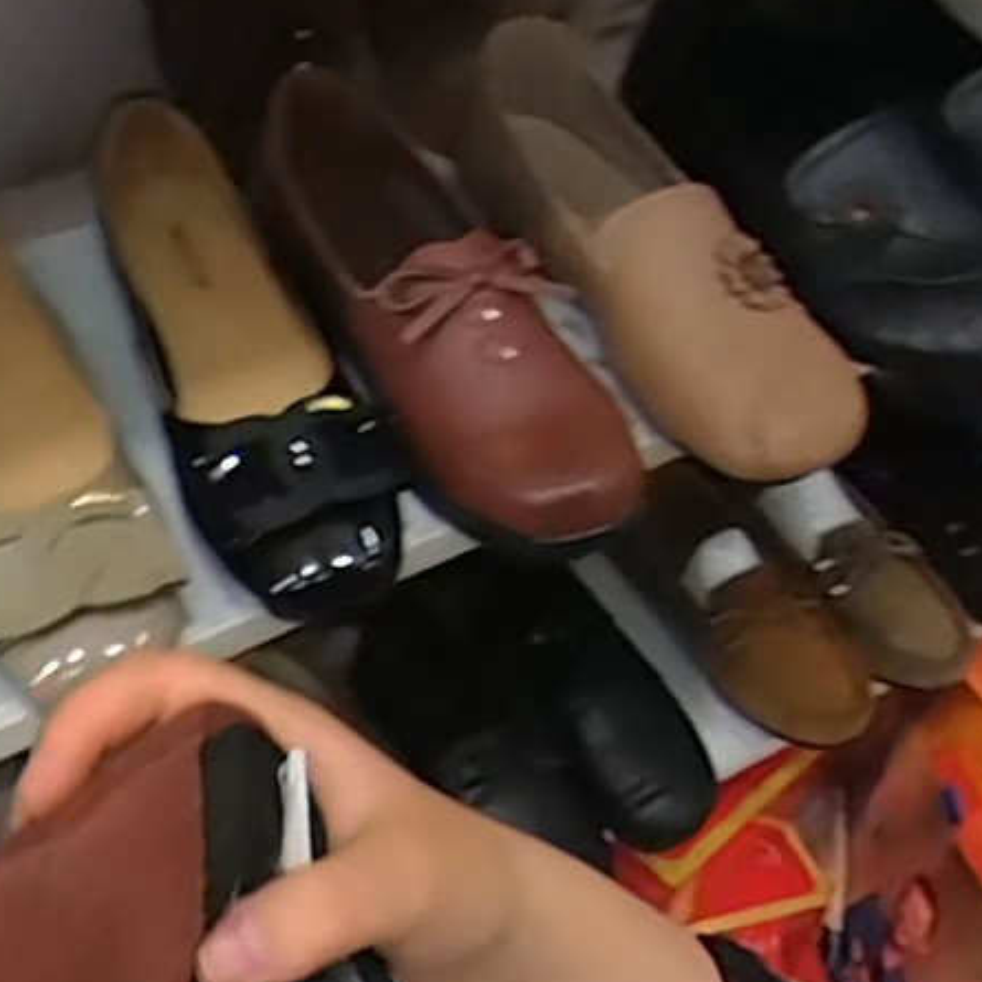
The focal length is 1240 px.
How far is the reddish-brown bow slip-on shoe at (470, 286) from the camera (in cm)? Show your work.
Opposite edges: (289, 71), (598, 537)
Physical span across the view ≈ 21.2 cm
Apparent span = √((598 - 289)² + (537 - 71)²) = 559 px
Distance from the camera = focal length · physical span / apparent span = 1240 · 21.2 / 559 = 47.0 cm
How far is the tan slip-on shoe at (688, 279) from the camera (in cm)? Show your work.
Opposite edges: (486, 38), (830, 464)
Physical span across the view ≈ 21.6 cm
Apparent span = √((830 - 486)² + (464 - 38)²) = 548 px
Distance from the camera = focal length · physical span / apparent span = 1240 · 21.6 / 548 = 48.9 cm
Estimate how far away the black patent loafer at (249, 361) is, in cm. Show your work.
Opposite edges: (100, 132), (382, 600)
Physical span across the view ≈ 20.3 cm
Apparent span = √((382 - 100)² + (600 - 132)²) = 546 px
Distance from the camera = focal length · physical span / apparent span = 1240 · 20.3 / 546 = 46.1 cm
